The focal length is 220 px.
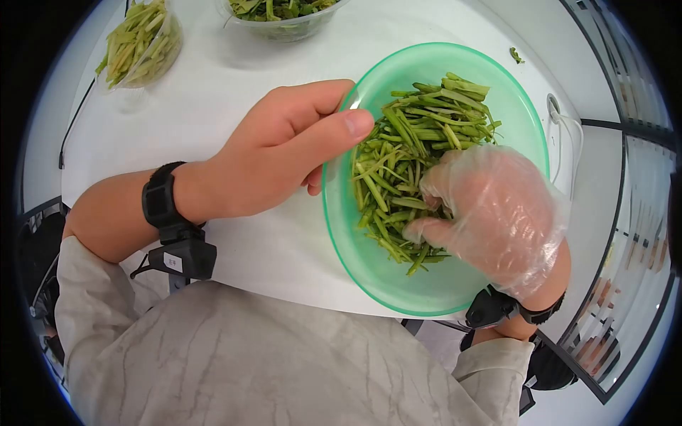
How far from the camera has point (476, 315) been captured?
0.503ft

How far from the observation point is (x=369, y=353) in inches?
8.23

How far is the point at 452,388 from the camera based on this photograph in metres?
0.194

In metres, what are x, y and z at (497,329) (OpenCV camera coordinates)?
(0.207, 0.151, 0.231)

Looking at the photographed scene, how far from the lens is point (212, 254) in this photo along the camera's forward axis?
151 millimetres

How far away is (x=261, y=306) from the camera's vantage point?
242mm

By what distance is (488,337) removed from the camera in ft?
0.810

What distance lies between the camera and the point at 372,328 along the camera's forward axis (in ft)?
0.863

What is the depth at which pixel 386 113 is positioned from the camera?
17.1cm

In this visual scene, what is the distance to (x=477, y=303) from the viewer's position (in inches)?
6.24

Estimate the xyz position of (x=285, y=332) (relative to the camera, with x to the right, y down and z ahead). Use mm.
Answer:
(-74, 123, 217)
